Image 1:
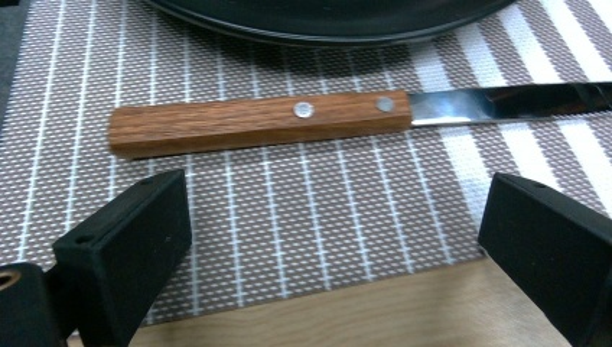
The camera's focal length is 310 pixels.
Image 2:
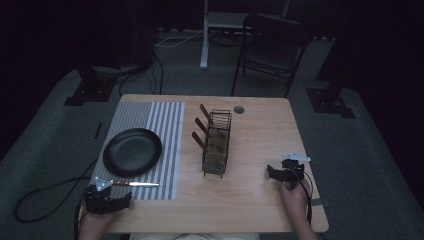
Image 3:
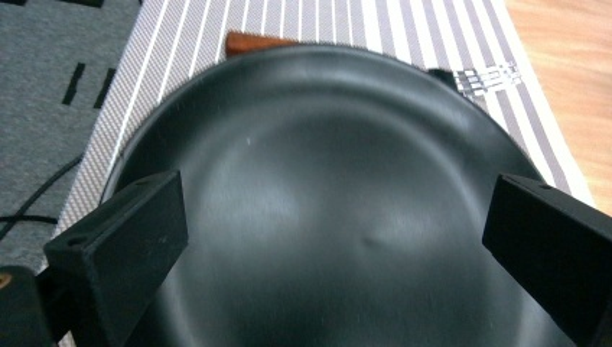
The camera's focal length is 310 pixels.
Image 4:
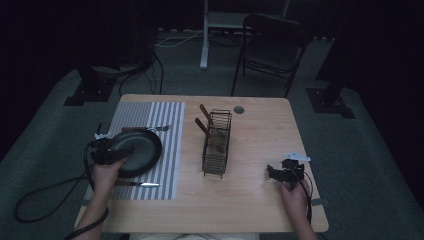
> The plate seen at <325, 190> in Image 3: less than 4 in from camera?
no
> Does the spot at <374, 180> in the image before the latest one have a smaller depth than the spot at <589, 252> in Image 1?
no
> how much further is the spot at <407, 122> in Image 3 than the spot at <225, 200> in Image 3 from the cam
2 in
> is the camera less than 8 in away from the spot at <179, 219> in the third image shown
yes
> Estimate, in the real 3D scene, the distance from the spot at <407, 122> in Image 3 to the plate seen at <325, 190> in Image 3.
3 in
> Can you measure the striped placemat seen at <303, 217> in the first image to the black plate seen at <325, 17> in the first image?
3 in
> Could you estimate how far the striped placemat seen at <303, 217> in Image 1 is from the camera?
4 in
